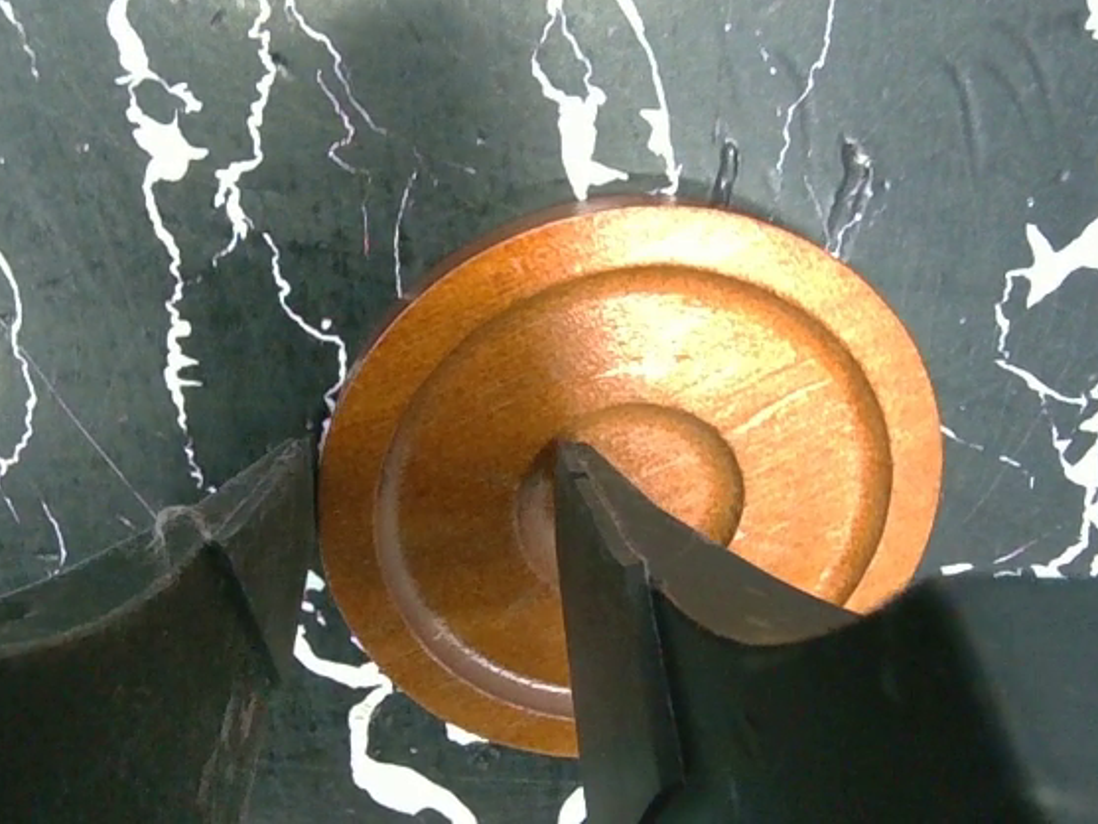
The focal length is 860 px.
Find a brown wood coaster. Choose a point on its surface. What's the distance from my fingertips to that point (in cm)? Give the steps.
Where the fingertips would meet: pixel (429, 461), depth ~ 14.9 cm
Brown wood coaster: pixel (649, 330), depth ~ 13.9 cm
Forward = object depth - fingertip depth = 13.9 - 14.9 = -1.0 cm
Right of the fingertips ~ 3.6 cm
Down from the fingertips ~ -2.2 cm
Total distance = sqrt(forward**2 + right**2 + down**2) = sqrt((-1.0)**2 + 3.6**2 + (-2.2)**2) = 4.3 cm
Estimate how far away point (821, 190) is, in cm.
14.1
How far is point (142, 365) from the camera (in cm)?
14.6
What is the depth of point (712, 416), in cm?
14.6
